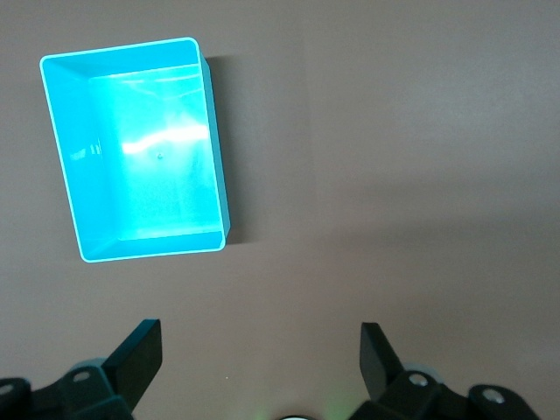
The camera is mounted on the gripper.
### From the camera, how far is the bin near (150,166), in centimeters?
62.2 centimeters

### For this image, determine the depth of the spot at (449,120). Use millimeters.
592 millimeters

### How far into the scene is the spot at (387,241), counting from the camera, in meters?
0.632 meters

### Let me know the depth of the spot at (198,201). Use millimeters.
631 millimeters

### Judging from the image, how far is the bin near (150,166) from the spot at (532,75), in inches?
27.2 inches

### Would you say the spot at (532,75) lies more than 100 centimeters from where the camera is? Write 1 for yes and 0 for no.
0

